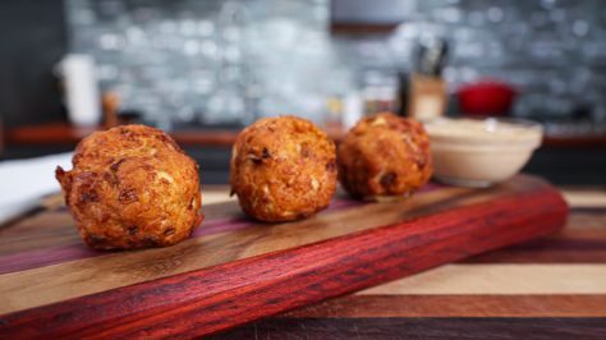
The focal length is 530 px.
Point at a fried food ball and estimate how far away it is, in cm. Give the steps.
Pixel: (132, 189)
Edge pixels: (56, 173), (200, 205)
Apparent span = sqrt((200 - 56)**2 + (205 - 173)**2) = 148 px
Physical span ~ 5.4 cm
Distance from the camera = focal length * physical span / apparent span = 530 * 5.4 / 148 = 19.3 cm
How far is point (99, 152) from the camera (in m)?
0.198
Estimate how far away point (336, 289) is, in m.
0.203
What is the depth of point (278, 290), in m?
0.195
